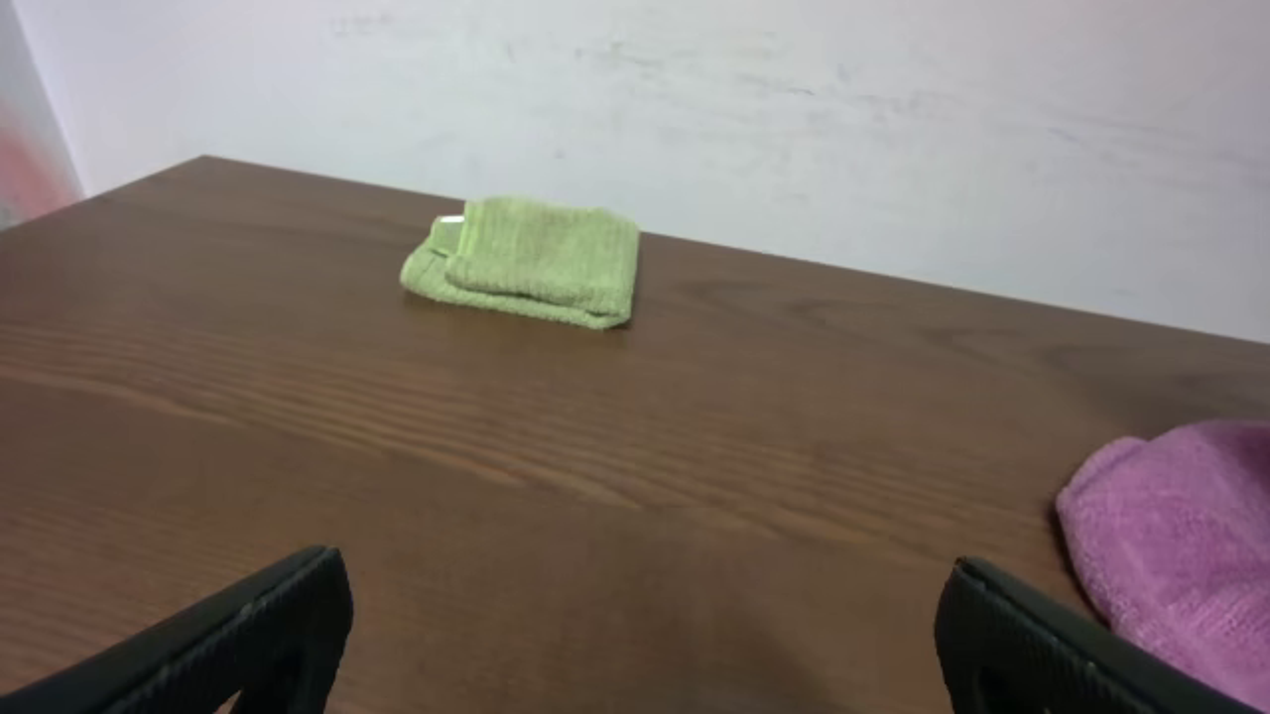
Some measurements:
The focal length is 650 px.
The cloth near (536,258), length end to end? Report lengths in cm. Tell me briefly.
Looks like 15.9 cm.
How far is the cloth near (536,258) from me, looking through this camera? Report lengths in cm. Tell me briefly.
Approximately 48.2 cm.
